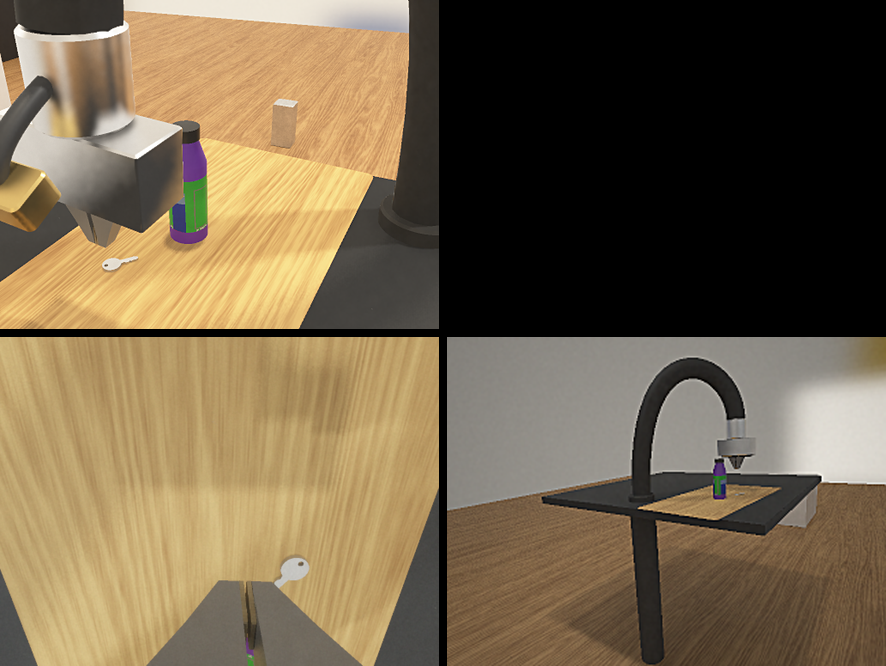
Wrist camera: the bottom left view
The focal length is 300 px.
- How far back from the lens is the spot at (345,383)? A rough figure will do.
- In camera coordinates, the spot at (345,383) has a depth of 0.15 metres.
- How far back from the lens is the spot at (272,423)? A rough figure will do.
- In camera coordinates, the spot at (272,423) has a depth of 0.16 metres.
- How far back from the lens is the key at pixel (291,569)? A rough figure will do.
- In camera coordinates, the key at pixel (291,569) has a depth of 0.20 metres.
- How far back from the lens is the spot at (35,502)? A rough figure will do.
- In camera coordinates, the spot at (35,502) has a depth of 0.18 metres.
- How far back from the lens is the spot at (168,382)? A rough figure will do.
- In camera coordinates, the spot at (168,382) has a depth of 0.15 metres.
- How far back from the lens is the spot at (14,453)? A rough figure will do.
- In camera coordinates, the spot at (14,453) has a depth of 0.16 metres.
